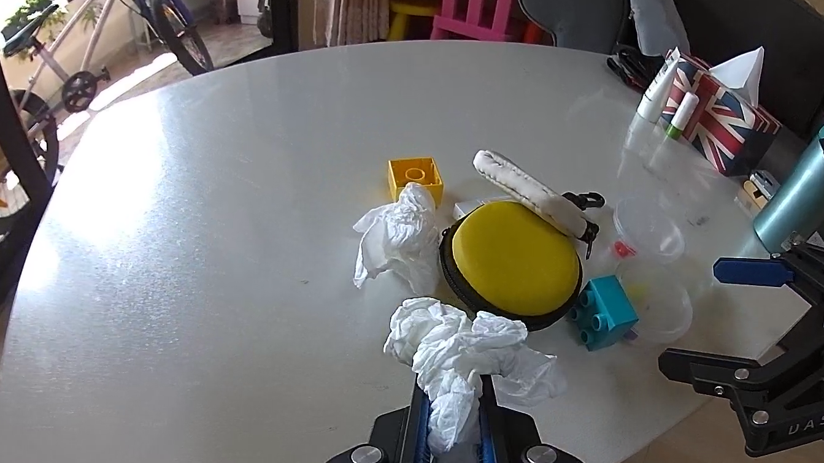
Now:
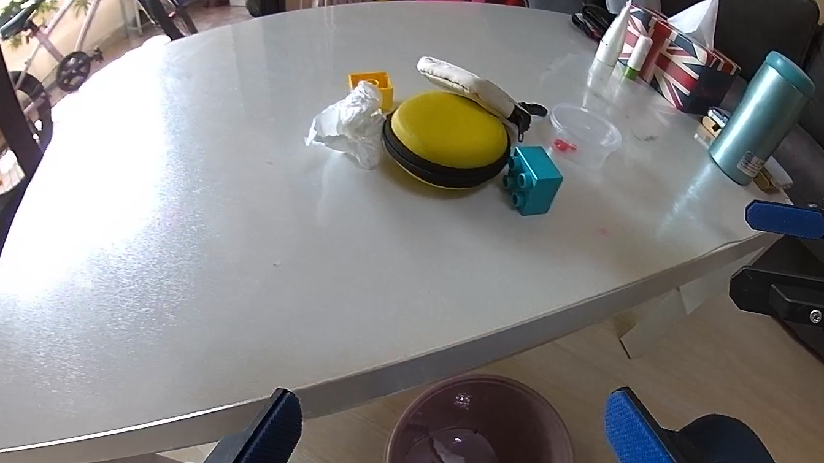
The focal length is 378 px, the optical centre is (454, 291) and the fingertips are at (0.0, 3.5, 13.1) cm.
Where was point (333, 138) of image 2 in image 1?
[382, 267]
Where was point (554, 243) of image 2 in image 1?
[620, 380]
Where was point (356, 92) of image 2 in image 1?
[405, 199]
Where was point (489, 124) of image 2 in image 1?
[560, 249]
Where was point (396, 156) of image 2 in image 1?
[459, 295]
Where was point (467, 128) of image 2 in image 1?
[537, 259]
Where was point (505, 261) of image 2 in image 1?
[574, 410]
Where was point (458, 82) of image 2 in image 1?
[528, 197]
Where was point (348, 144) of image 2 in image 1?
[399, 268]
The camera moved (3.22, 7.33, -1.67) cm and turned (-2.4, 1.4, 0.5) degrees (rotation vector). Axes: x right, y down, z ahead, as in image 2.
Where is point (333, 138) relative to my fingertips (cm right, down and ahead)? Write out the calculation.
Match in image 1: (382, 267)
Lens distortion: too large to triangulate
Estimated depth: about 21.5 cm
Right of the camera: about -7.6 cm
Down from the camera: about -9.6 cm
Offset = (right, down, depth) - fingertips = (-7.6, -9.6, 21.5) - (0.0, 3.5, 13.1) = (-7.6, -13.1, 8.4) cm
Between the fingers? no
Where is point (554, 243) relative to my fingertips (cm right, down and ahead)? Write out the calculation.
Match in image 1: (620, 380)
Lens distortion: too large to triangulate
Estimated depth: about 22.5 cm
Right of the camera: about 6.1 cm
Down from the camera: about -3.0 cm
Offset = (right, down, depth) - fingertips = (6.1, -3.0, 22.5) - (0.0, 3.5, 13.1) = (6.1, -6.5, 9.4) cm
Between the fingers? no
